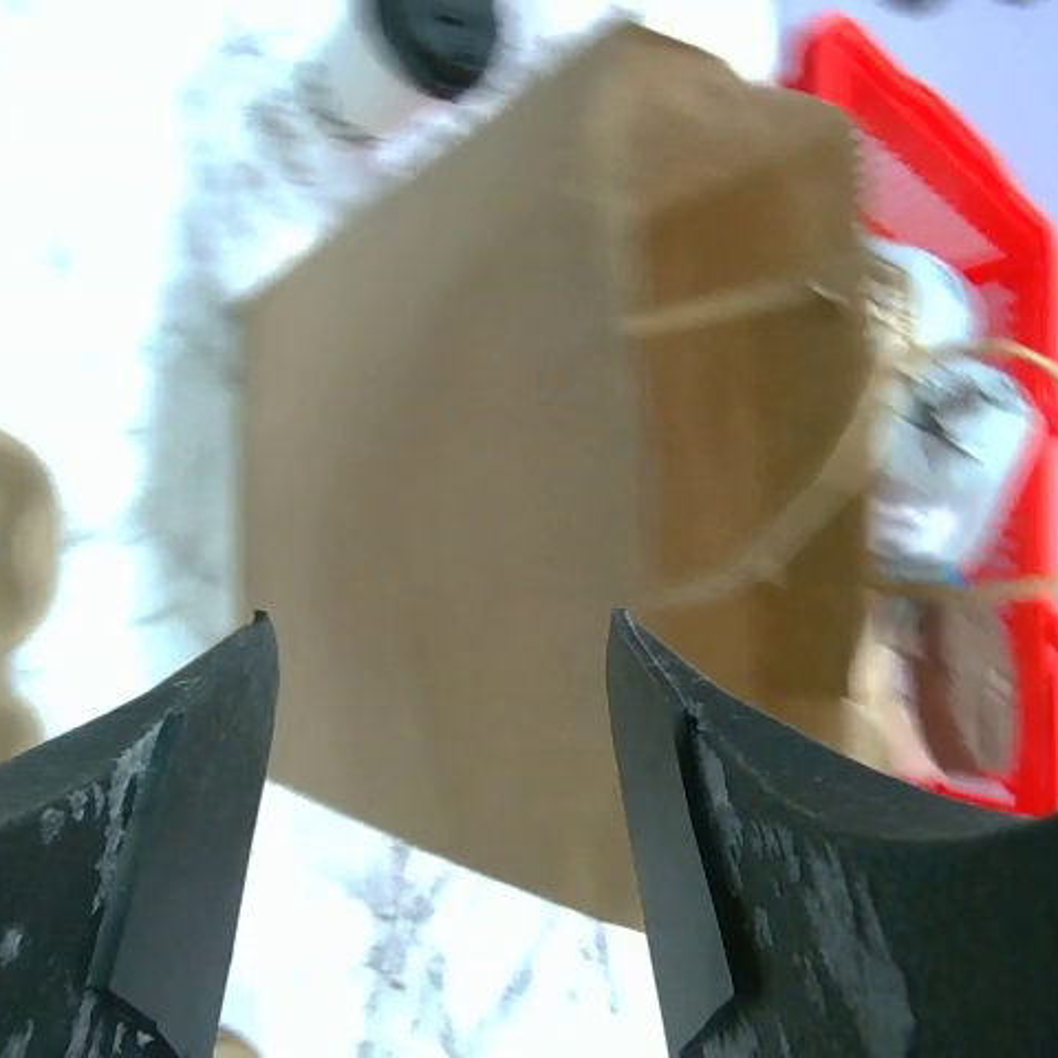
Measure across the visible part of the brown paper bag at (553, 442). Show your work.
True size: about 24.8 cm
Edges: (546, 896), (560, 68)
Apparent size = sqrt((560 - 546)^2 + (896 - 68)^2) = 828 px
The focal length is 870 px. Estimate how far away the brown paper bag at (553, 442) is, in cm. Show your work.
Distance = focal length * true size / apparent size = 870 * 24.8 / 828 = 26.1 cm
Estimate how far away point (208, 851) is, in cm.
10.9
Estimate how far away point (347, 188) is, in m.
0.539
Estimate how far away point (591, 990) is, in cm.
61.4
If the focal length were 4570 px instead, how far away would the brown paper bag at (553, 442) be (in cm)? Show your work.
Distance = focal length * true size / apparent size = 4570 * 24.8 / 828 = 136.9 cm
